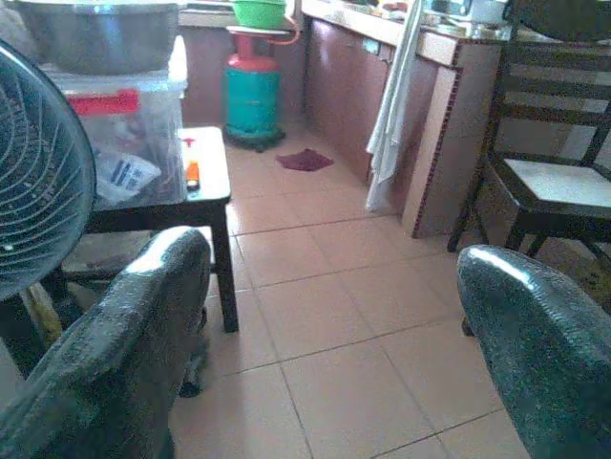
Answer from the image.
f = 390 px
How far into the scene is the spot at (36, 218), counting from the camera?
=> About 34.6 cm.
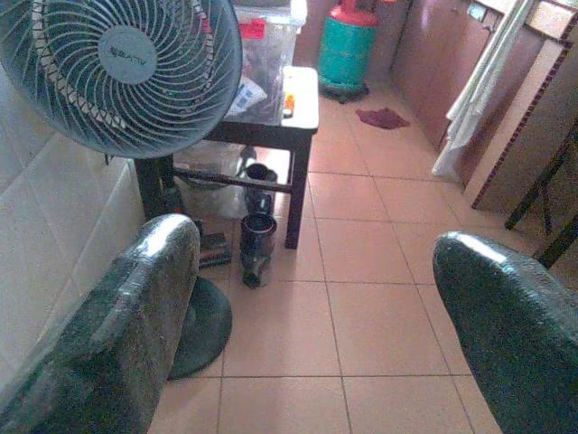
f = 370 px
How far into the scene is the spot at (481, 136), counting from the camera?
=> About 140.4 cm.
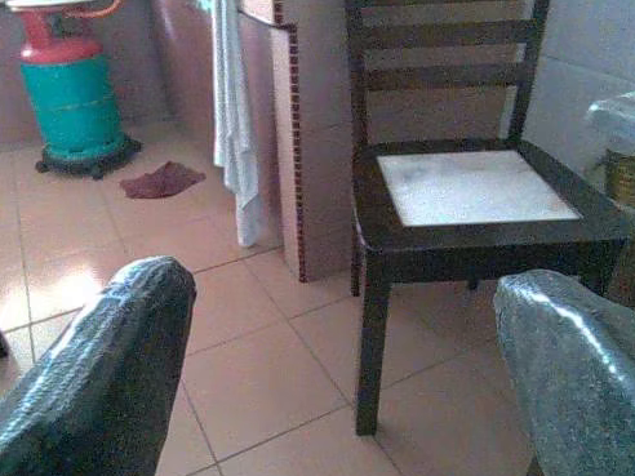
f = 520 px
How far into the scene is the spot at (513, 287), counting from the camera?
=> About 9.7 cm.
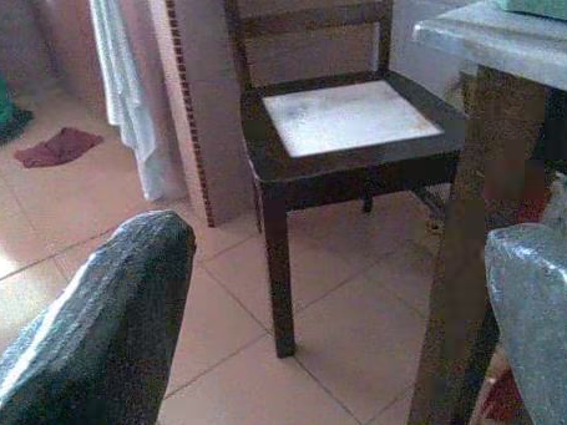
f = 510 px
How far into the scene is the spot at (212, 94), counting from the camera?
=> About 113.7 cm.
